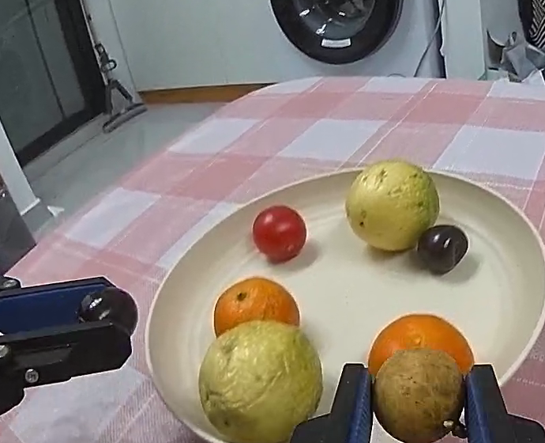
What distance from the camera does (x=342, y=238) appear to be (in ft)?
0.934

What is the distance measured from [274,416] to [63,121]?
99.22 inches

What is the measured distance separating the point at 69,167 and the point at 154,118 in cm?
47.9

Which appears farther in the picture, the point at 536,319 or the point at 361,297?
the point at 361,297

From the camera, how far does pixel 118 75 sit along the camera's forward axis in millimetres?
2467

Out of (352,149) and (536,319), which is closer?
(536,319)

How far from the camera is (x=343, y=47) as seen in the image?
4.638ft

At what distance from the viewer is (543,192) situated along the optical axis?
271mm

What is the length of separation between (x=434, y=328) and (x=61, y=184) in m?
2.134

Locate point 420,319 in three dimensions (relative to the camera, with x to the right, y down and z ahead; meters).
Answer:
(0.055, 0.037, 0.174)

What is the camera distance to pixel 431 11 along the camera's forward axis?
124.8cm

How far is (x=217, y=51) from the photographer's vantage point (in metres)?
1.991

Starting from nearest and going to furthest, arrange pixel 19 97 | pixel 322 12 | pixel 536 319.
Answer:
pixel 536 319
pixel 322 12
pixel 19 97

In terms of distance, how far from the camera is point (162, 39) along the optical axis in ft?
7.200

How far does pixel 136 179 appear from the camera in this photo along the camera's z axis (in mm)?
476

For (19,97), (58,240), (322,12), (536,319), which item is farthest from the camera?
(19,97)

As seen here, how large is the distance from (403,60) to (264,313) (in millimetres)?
1320

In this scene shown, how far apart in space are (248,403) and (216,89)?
2.100 metres

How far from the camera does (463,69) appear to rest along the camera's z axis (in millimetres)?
1295

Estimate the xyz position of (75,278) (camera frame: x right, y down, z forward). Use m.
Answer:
(-0.158, 0.040, 0.358)

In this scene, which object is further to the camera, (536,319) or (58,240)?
(58,240)

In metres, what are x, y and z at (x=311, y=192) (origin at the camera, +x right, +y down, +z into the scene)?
(0.025, -0.018, 0.306)

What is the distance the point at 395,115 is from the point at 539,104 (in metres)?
0.134
